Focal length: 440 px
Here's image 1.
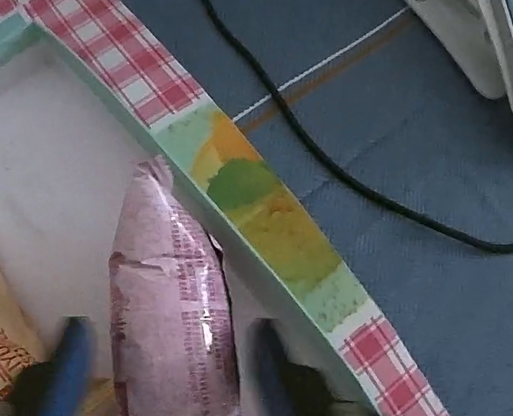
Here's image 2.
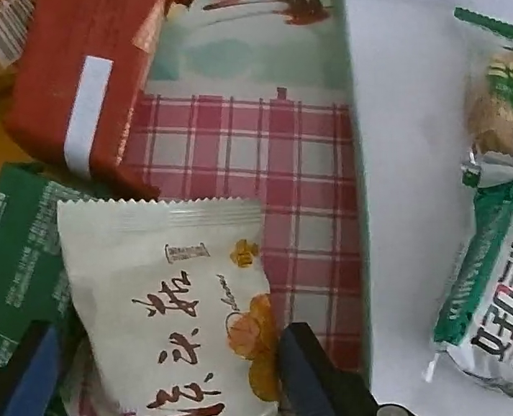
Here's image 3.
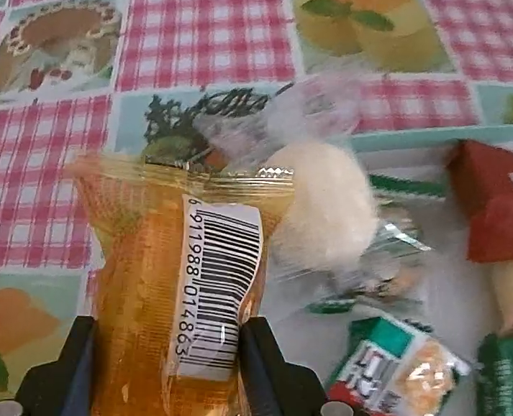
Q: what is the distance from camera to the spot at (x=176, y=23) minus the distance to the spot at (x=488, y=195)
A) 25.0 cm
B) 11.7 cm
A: B
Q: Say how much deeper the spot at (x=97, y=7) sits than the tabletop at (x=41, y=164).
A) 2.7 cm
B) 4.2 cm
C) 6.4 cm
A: C
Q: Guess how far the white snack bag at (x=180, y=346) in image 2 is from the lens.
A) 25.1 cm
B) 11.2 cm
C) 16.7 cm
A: B
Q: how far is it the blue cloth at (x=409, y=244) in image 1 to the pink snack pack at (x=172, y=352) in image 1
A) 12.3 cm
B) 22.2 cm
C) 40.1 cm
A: A
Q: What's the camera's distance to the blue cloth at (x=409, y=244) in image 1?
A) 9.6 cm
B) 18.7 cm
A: B
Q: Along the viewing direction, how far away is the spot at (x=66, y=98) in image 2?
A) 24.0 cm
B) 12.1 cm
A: B
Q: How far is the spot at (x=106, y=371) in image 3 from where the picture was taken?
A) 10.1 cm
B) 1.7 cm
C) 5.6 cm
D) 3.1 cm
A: A
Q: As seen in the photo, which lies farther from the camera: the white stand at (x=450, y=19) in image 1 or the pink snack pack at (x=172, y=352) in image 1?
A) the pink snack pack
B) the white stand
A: B
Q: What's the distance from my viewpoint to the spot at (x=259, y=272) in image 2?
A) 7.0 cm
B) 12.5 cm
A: B
